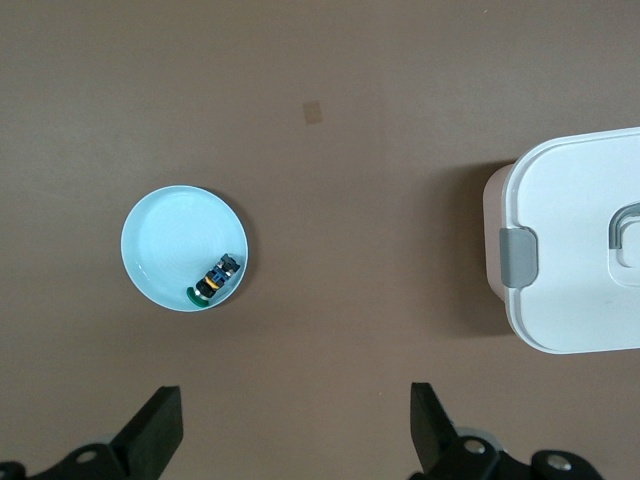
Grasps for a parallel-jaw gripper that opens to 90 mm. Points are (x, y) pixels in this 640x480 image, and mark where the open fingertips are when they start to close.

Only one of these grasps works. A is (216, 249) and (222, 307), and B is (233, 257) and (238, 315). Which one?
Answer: A

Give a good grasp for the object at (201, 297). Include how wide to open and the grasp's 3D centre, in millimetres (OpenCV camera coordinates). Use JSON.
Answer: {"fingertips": [[197, 272], [216, 310]], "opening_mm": 64, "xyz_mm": [-173, 70, 578]}

